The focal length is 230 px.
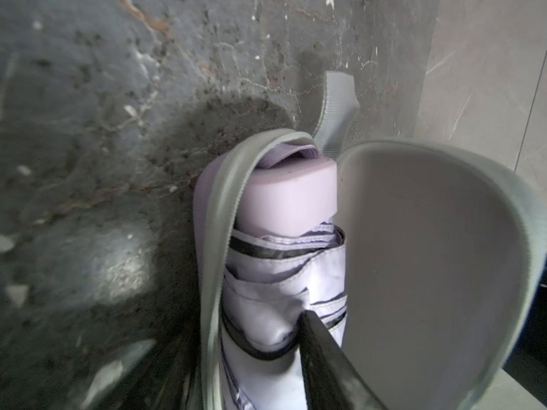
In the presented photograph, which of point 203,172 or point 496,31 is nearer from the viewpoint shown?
point 203,172

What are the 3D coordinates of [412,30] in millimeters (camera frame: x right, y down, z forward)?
(193, -231, 346)

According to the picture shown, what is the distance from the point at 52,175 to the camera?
0.048 metres

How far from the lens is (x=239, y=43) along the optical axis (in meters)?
0.087

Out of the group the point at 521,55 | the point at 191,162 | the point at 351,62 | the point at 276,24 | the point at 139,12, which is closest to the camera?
the point at 139,12

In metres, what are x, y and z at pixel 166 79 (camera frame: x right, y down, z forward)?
(-0.032, -0.035, 0.066)

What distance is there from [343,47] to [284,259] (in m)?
0.157

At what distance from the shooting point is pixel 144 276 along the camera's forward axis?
73 mm

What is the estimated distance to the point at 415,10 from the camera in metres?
0.345

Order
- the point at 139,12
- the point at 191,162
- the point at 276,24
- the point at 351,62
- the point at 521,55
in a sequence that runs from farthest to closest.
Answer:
1. the point at 521,55
2. the point at 351,62
3. the point at 276,24
4. the point at 191,162
5. the point at 139,12

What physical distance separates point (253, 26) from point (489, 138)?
25.27 inches

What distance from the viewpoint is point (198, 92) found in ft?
0.250

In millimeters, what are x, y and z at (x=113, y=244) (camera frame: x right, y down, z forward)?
(-46, 10, 62)

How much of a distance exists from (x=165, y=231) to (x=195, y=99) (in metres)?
0.043

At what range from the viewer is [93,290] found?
0.060m

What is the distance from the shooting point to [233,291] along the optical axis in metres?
0.075

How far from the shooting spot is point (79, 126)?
2.00 inches

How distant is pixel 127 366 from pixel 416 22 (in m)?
0.485

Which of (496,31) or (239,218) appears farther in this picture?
(496,31)

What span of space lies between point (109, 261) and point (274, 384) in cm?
6.3

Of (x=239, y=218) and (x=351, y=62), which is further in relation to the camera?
(x=351, y=62)

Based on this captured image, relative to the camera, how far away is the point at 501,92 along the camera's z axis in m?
0.525

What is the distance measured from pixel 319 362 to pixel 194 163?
7.0 centimetres
